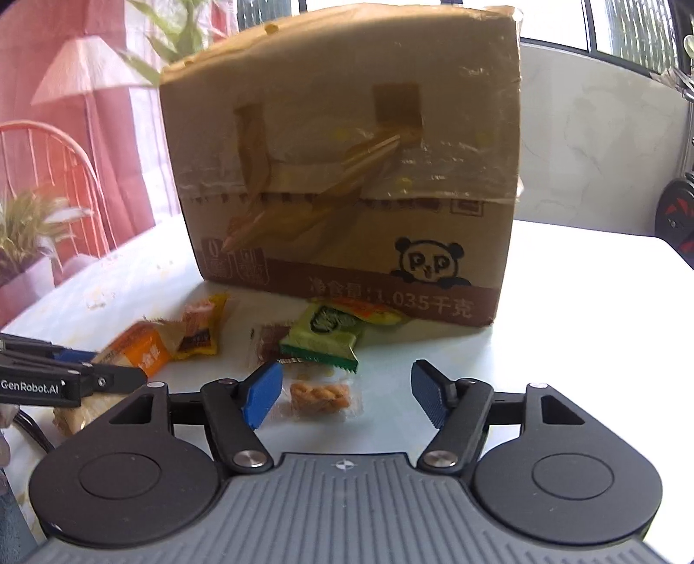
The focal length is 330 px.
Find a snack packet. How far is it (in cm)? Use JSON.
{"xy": [326, 333], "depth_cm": 20.4}
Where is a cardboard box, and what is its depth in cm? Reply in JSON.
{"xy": [384, 149], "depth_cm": 15.9}
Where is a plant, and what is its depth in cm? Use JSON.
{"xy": [184, 38], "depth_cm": 52.5}
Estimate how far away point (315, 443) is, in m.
0.158
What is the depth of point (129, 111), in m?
0.469
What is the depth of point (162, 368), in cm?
21.4
